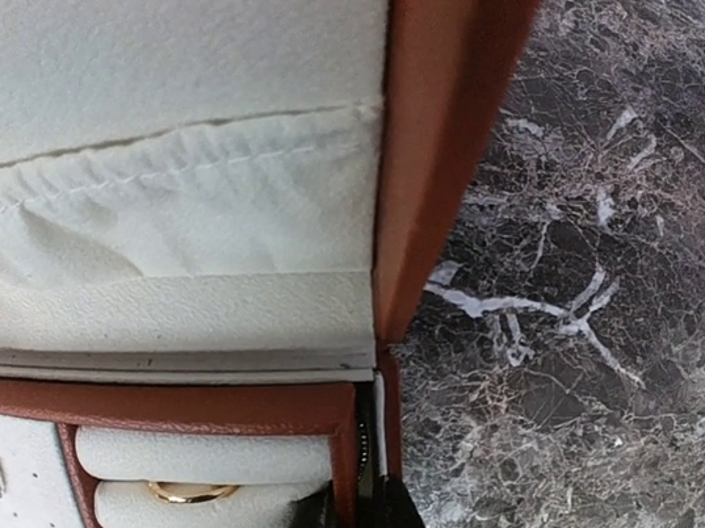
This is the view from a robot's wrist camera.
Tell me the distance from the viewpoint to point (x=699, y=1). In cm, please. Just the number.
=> 16.9
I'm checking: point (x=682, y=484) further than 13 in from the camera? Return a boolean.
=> False
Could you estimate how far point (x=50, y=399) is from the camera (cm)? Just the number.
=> 7.8
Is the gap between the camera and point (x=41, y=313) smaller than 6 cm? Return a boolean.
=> False
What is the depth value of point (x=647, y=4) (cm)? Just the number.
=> 16.8
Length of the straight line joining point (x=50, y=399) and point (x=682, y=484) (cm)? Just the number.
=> 25.1
